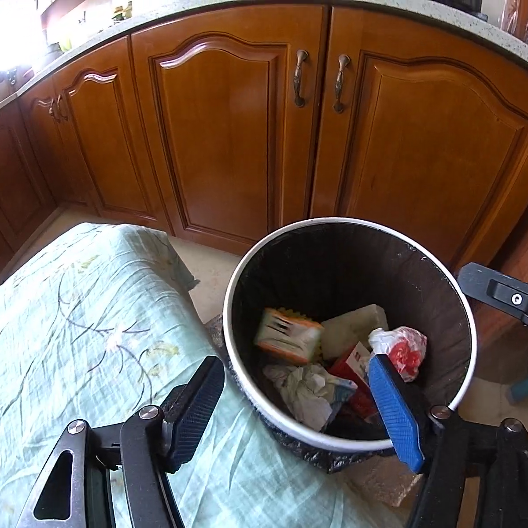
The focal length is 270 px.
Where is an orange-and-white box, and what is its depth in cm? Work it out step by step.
Pixel: (290, 337)
Edges: (258, 324), (320, 348)
Size in the image = sqrt((320 - 258)^2 + (348 - 324)^2) = 66 px
Physical size: about 5.5 cm
Depth = focal length * physical size / size in the image = 270 * 5.5 / 66 = 22.5 cm
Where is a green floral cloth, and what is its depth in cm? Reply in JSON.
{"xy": [65, 343], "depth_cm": 18.7}
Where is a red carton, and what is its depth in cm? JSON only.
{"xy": [351, 363], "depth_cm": 24.2}
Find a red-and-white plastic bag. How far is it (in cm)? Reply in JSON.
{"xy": [401, 350], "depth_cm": 22.9}
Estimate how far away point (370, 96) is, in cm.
36.9
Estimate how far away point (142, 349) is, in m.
0.191
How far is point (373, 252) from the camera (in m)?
0.269
